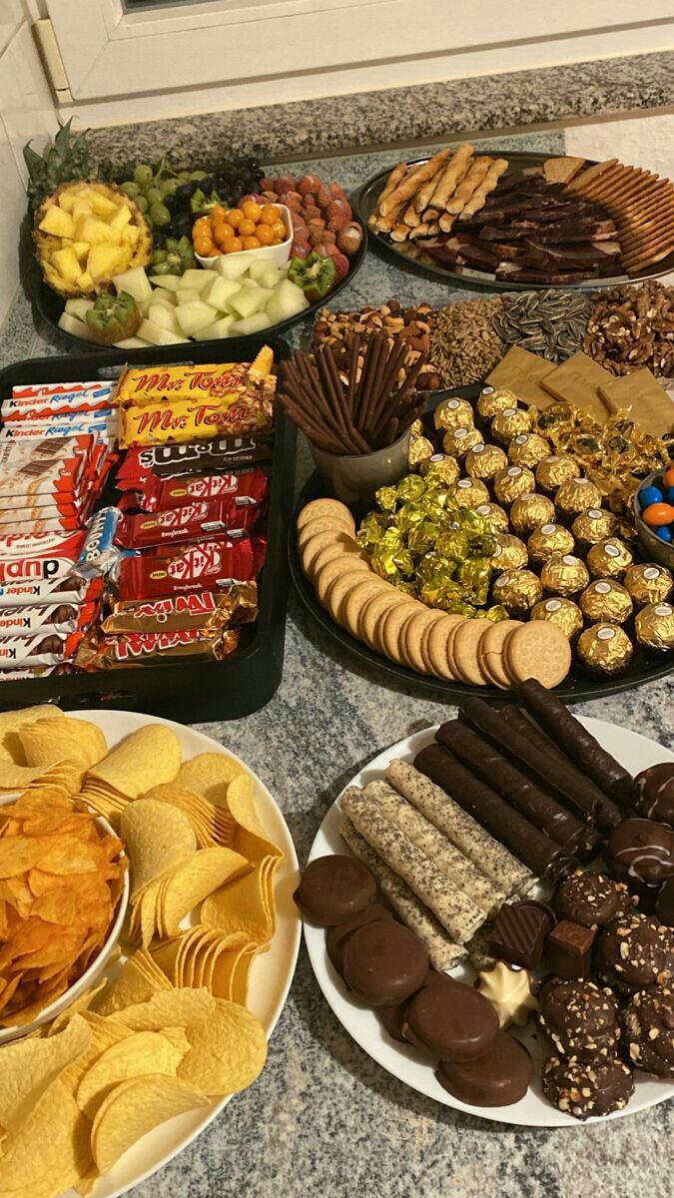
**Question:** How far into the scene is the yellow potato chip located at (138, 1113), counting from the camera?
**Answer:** 65.1 centimeters

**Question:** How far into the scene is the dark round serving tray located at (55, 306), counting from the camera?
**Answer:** 119.5 centimeters

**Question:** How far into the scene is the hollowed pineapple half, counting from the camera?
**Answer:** 115.8 centimeters

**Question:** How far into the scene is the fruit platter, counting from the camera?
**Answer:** 121.4 centimeters

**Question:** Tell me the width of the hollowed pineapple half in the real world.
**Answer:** 10.4 centimeters

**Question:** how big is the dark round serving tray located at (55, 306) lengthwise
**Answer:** 29.6 centimeters

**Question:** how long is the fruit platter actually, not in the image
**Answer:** 30.4 centimeters

